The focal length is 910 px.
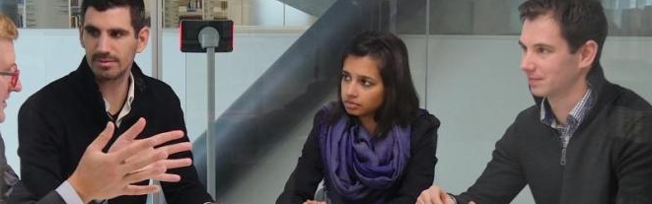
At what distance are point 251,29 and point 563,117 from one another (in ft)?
7.78

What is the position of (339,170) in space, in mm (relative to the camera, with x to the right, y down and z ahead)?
(44, 220, 2939)

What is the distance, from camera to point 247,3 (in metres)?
4.72

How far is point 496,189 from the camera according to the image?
2.79m

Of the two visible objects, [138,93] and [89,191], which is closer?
[89,191]

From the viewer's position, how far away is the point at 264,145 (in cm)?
490

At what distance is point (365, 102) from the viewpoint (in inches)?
114

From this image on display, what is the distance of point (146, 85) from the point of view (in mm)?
2798

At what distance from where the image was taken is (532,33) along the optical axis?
10.1 ft

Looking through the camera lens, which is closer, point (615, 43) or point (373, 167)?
point (373, 167)

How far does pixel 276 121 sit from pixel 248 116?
0.16m

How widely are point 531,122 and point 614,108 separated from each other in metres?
0.25

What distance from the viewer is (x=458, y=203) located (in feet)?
8.75

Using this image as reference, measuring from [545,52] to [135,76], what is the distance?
129 cm

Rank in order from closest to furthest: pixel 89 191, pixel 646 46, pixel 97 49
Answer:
pixel 89 191, pixel 97 49, pixel 646 46

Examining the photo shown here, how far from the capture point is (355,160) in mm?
2919

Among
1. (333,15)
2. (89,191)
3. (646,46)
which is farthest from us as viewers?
(333,15)

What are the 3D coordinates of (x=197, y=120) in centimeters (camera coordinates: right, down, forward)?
(-67, 10, 468)

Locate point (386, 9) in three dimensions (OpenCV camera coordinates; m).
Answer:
(0.31, -0.48, 4.76)

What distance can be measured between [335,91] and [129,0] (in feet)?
6.99

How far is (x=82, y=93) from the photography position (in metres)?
2.63

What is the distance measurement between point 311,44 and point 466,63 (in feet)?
2.77

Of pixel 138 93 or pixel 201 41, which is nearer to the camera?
pixel 138 93
